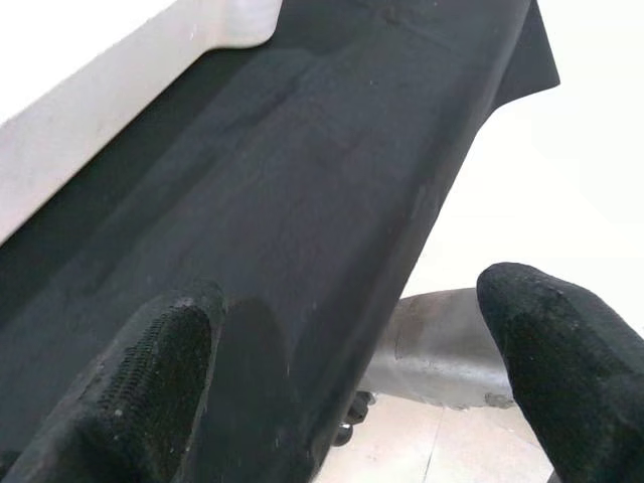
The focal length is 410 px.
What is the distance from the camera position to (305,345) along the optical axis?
0.141 metres

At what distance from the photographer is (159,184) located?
158mm

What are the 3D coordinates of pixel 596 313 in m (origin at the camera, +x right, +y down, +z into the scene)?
(0.048, 0.012, 0.071)

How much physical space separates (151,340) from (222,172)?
10.8 centimetres

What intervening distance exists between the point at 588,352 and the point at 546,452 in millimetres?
25

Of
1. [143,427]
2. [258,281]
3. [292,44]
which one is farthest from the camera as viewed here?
[292,44]

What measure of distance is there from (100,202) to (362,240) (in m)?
0.101

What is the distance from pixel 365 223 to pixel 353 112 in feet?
0.208

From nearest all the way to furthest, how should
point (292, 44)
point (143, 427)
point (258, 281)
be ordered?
point (143, 427), point (258, 281), point (292, 44)

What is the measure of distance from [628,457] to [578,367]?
0.013 meters

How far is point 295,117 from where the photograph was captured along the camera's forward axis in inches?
7.47

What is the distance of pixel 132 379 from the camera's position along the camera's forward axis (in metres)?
0.063

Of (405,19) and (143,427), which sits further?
(405,19)

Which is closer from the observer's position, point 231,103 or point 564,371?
point 564,371

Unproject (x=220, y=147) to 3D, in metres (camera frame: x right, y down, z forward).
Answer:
(-0.044, -0.041, 0.173)

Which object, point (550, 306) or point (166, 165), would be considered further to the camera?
point (166, 165)

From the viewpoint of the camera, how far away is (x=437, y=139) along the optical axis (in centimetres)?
20.1

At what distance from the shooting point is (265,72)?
0.650 ft

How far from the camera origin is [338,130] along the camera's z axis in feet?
0.626

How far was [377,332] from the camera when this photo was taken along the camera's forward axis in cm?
15.7

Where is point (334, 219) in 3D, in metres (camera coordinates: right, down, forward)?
(0.005, -0.010, 0.168)

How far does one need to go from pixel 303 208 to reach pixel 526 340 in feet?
0.346

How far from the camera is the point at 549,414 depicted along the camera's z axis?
0.073 m
